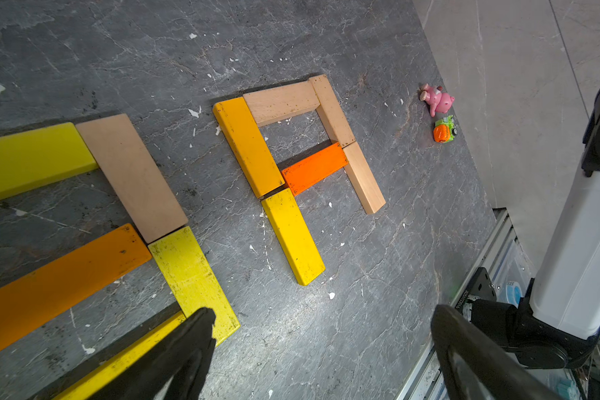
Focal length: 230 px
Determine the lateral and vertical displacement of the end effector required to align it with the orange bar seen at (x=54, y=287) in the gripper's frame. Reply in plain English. Shift 162mm left and 21mm down.
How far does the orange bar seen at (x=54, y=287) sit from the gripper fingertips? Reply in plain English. Around 167mm, I'd say.
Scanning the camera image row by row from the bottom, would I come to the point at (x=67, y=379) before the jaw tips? Yes.
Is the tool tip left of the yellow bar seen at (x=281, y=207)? no
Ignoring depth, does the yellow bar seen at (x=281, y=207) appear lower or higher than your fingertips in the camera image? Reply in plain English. In the camera image, the yellow bar seen at (x=281, y=207) appears higher than the fingertips.
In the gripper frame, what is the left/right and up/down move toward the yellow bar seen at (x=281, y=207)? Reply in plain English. You'd move 42mm left and 24mm down.
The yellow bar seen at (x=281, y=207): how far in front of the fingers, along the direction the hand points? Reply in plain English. 134mm in the pointing direction.
